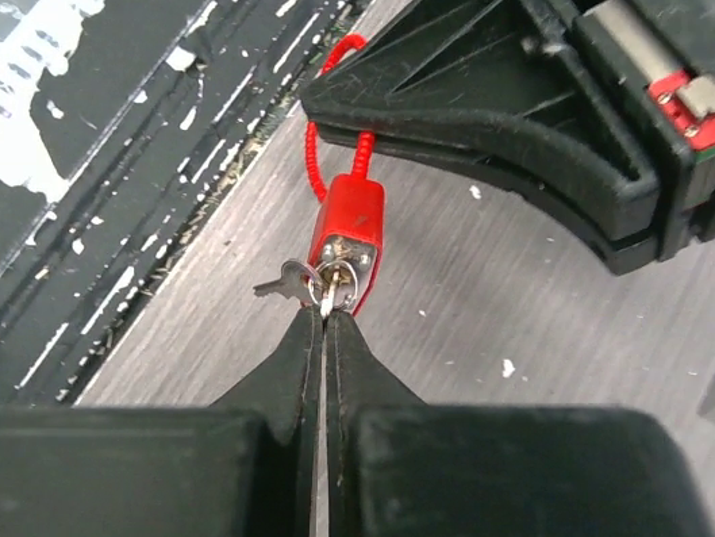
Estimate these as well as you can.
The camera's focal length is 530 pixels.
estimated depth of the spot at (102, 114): 26.8 cm
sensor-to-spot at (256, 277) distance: 28.7 cm
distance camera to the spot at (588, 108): 13.5 cm
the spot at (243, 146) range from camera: 29.0 cm
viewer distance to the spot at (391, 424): 3.4 cm
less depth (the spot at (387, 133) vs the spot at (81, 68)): The spot at (387, 133)
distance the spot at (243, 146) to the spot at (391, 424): 27.4 cm
